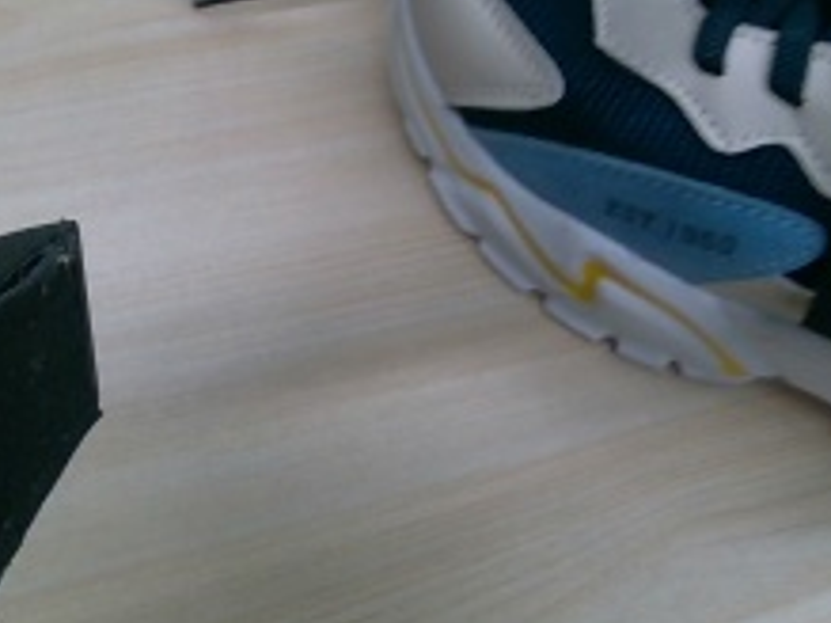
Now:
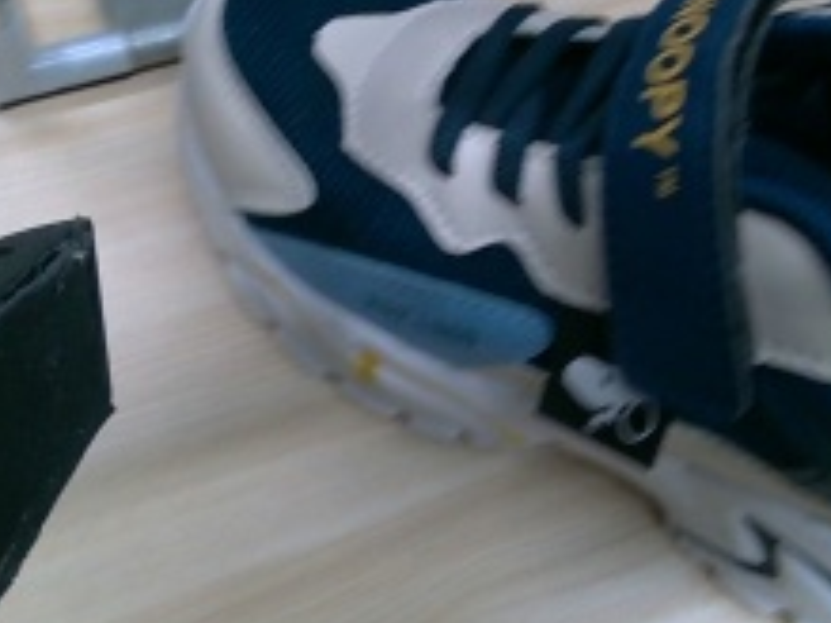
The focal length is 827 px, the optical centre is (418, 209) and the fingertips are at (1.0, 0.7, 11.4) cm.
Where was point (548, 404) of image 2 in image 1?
[813, 319]
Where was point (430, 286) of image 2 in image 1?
[690, 188]
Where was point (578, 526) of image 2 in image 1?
[796, 468]
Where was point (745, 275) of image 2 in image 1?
out of view
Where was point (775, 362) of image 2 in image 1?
out of view
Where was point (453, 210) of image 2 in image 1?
[720, 110]
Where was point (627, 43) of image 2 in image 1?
out of view
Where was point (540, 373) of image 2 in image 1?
[801, 288]
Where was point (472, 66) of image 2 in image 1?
out of view
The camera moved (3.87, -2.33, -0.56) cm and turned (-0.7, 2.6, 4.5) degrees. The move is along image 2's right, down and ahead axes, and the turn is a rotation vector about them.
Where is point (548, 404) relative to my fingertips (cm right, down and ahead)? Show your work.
In image 1: (813, 319)
Lens distortion: small
Without the rotation = (813, 319) rotated by (0.7, -2.6, -4.5) degrees = (774, 277)
Shift in x = 774 - 548 = 226 px
Pixels from centre = 774 - 418 = 356 px
Depth = (focal length * move right - pixels from centre * move ahead) / shift = (827 * 3.87 - 356 * (-0.56)) / 226 = (3200.49 - (-199.36)) / 226 = 3399.85 / 226 = 15.0 cm
Right of the camera = (x - centre x) * depth / focal length = (548 - 418) * 15.0 / 827 = 2.4 cm
Down from the camera = (y - centre y) * depth / focal length = (404 - 209) * 15.0 / 827 = 3.5 cm
Offset = (right, down, depth) - fingertips = (2.4, 3.5, 15.0) - (1.0, 0.7, 11.4) = (1.4, 2.8, 3.6) cm
Is that point where the fingertips would close? no
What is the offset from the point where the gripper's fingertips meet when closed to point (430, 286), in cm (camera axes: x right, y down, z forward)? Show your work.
In image 1: (690, 188)
Lens distortion: small
Without the rotation = (690, 188) rotated by (0.7, -2.6, -4.5) degrees = (646, 159)
Shift in x = 646 - 430 = 216 px
Pixels from centre = 646 - 418 = 228 px
Depth = (focal length * move right - pixels from centre * move ahead) / shift = (827 * 3.87 - 228 * (-0.56)) / 216 = (3200.49 - (-127.68)) / 216 = 3328.17 / 216 = 15.4 cm
Right of the camera = (x - centre x) * depth / focal length = (430 - 418) * 15.4 / 827 = 0.2 cm
Down from the camera = (y - centre y) * depth / focal length = (286 - 209) * 15.4 / 827 = 1.4 cm
Offset = (right, down, depth) - fingertips = (0.2, 1.4, 15.4) - (1.0, 0.7, 11.4) = (-0.8, 0.7, 4.0) cm
Is that point where the fingertips would close? no
